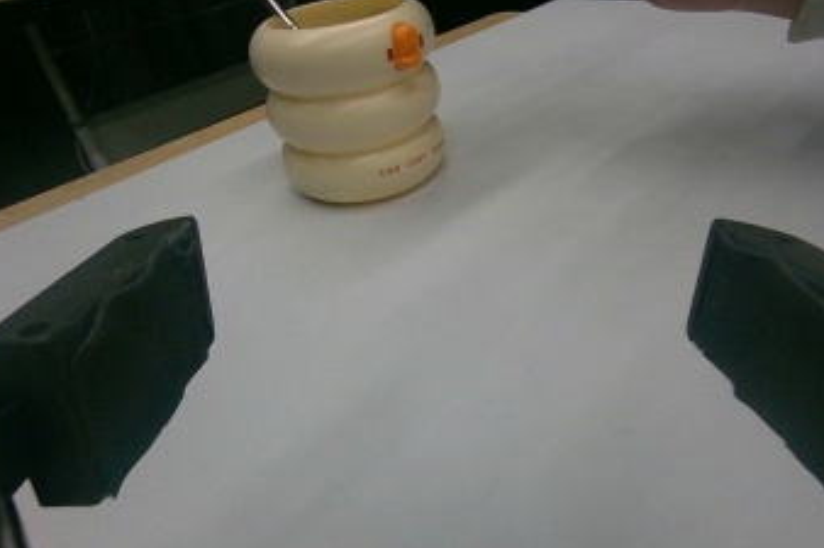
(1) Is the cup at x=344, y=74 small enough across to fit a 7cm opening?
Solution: no
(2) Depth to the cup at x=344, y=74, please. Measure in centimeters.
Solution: Close to 26.0cm.
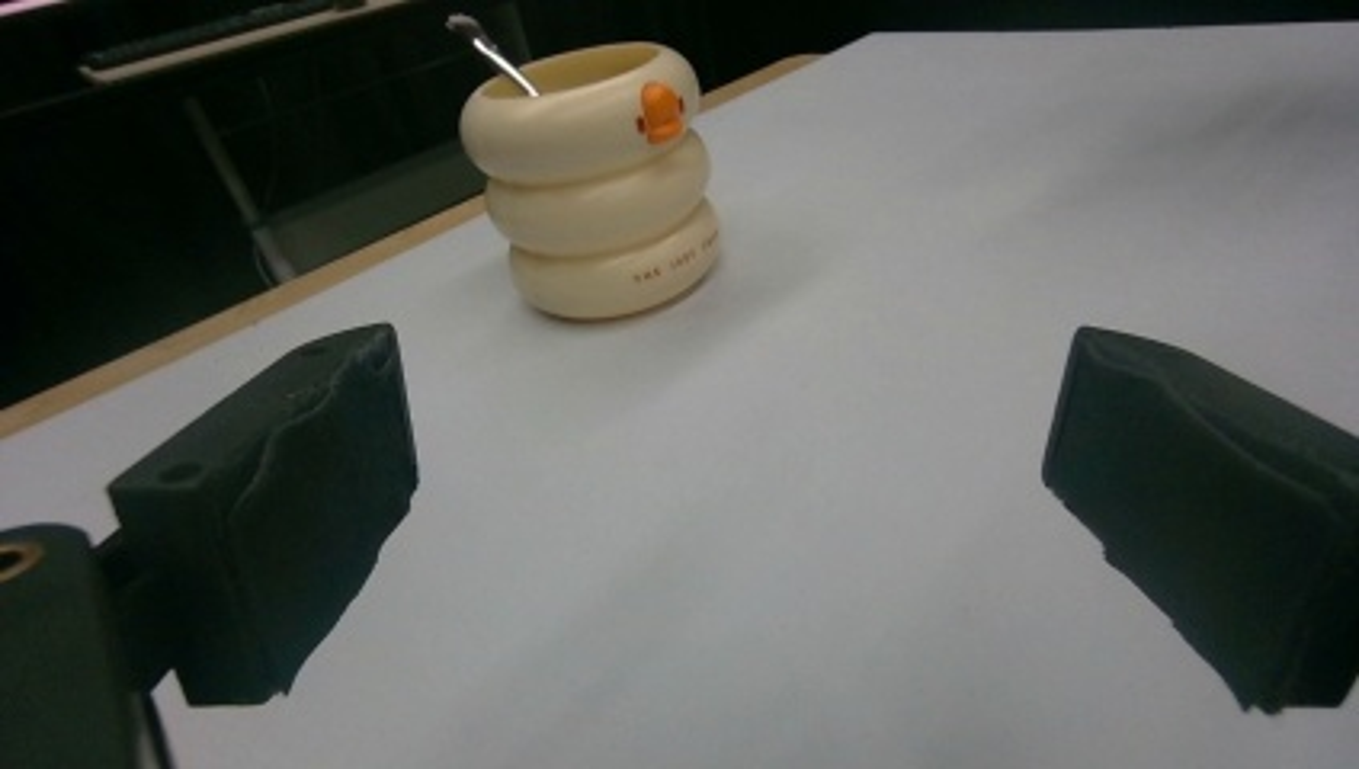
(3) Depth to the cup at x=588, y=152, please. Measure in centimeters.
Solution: Close to 26.3cm.
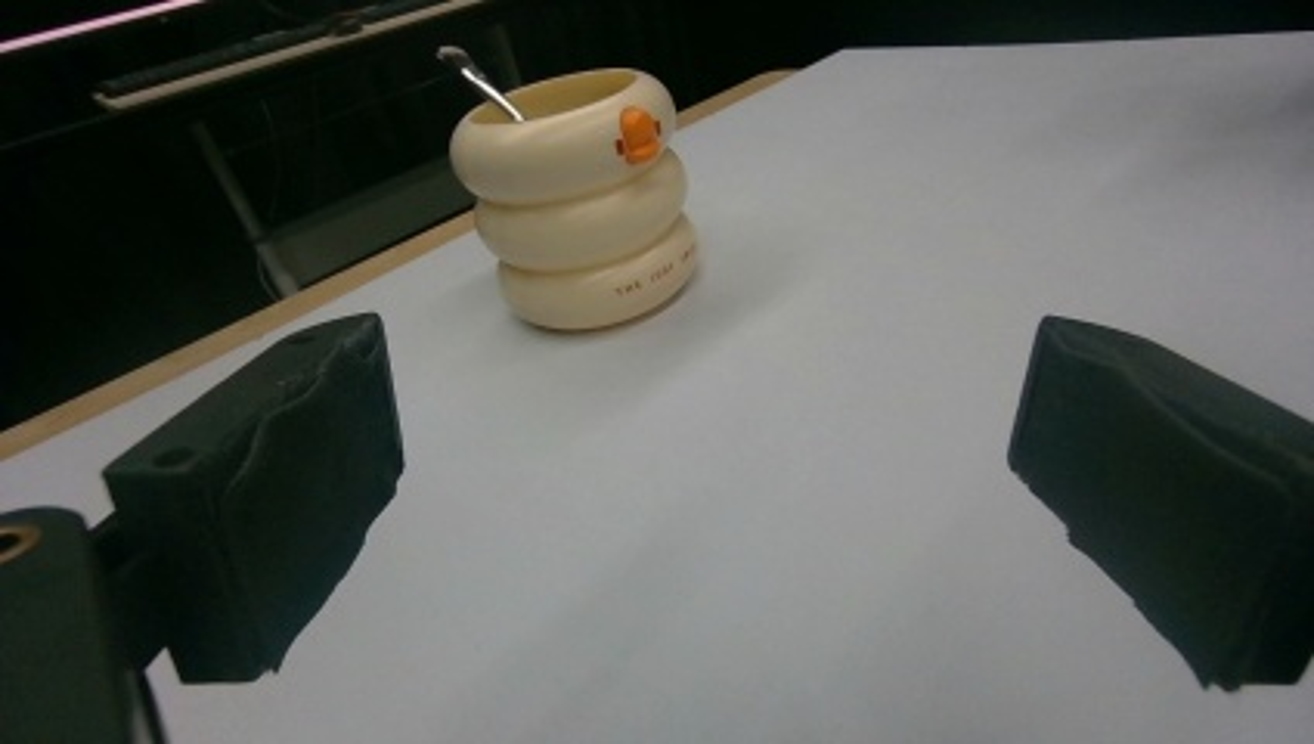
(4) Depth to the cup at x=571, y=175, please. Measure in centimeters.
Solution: Close to 27.0cm.
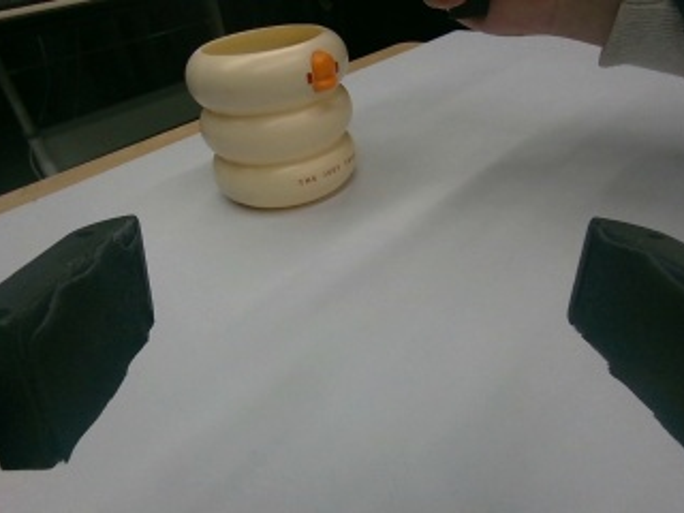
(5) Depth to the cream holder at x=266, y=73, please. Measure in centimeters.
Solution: Close to 25.6cm.
